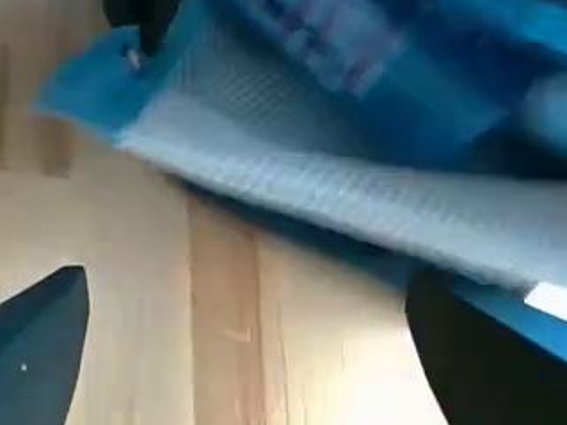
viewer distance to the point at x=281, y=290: 9 inches
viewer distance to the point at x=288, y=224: 9 inches
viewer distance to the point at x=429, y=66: 7 inches
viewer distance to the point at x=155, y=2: 7 inches
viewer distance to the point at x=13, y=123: 7 inches
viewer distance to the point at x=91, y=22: 8 inches
